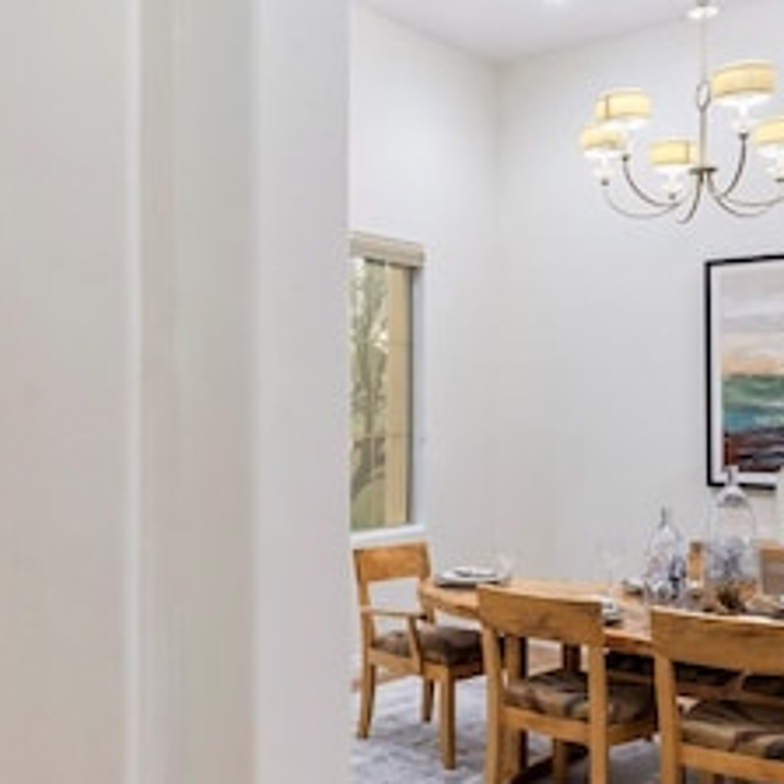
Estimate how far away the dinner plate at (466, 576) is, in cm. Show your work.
Endpoints: (434, 575), (507, 577)
Real span ≈ 28.3 cm
Span in the image = √((507 − 434)² + (577 − 575)²) = 73 px
Focal length ≈ 1090 px
Depth = focal length × real span ÷ span in the image = 1090 × 28.3 ÷ 73 = 422.6 cm
